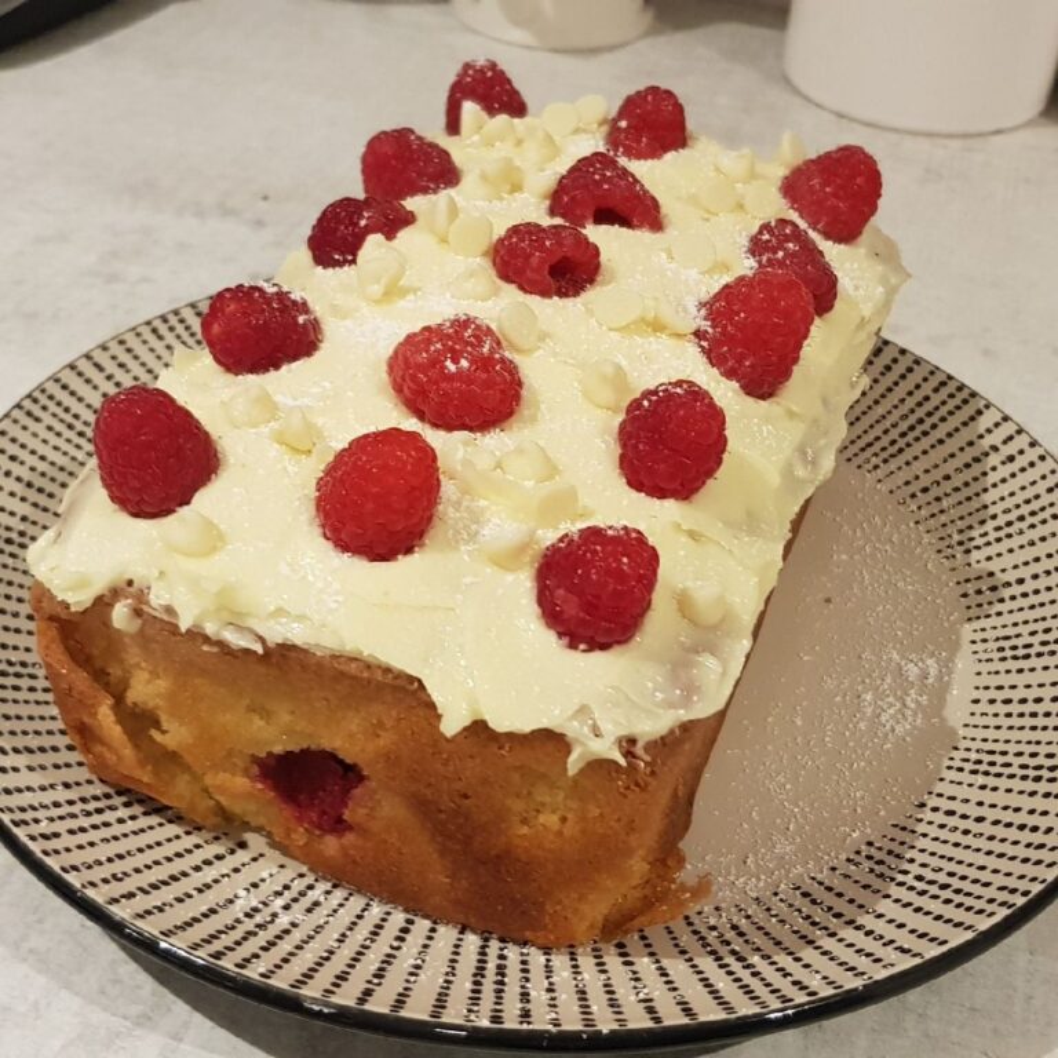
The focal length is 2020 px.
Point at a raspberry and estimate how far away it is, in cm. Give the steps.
Pixel: (456, 375)
Edges: (390, 353), (521, 397)
Span in the image = sqrt((521 - 390)^2 + (397 - 353)^2) = 138 px
Real span: about 2.3 cm
Depth = focal length * real span / span in the image = 2020 * 2.3 / 138 = 33.7 cm
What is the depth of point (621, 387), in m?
0.346
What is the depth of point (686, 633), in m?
0.312
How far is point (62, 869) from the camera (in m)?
0.308
